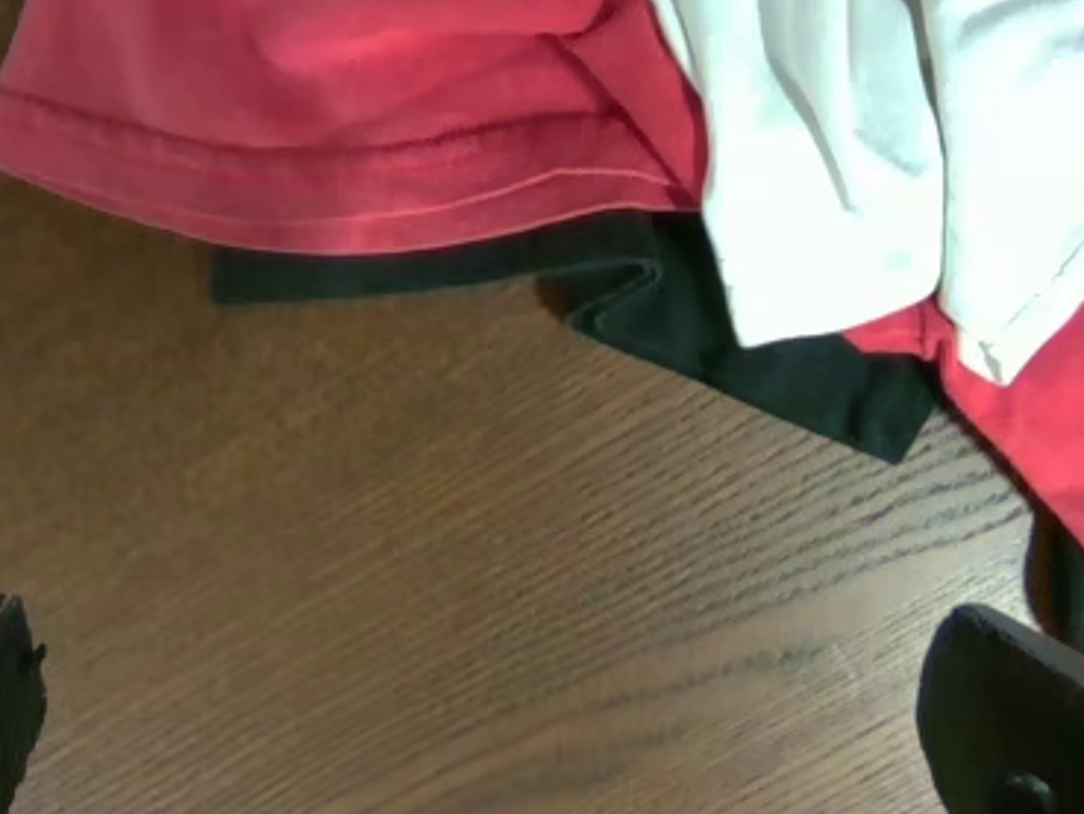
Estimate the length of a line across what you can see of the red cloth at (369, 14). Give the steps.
Actual size ≈ 13.0 cm
Opposite edges: (24, 14), (650, 14)
Size in the image = 650 - 24 = 626 px
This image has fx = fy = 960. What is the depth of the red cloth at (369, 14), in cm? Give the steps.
Depth = focal length × actual size / size in the image = 960 × 13.0 / 626 = 19.9 cm
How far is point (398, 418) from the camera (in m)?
0.207
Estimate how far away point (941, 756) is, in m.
0.092
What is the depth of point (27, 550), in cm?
21.0
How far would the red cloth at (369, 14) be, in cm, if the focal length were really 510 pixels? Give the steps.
Depth = focal length × actual size / size in the image = 510 × 13.0 / 626 = 10.6 cm
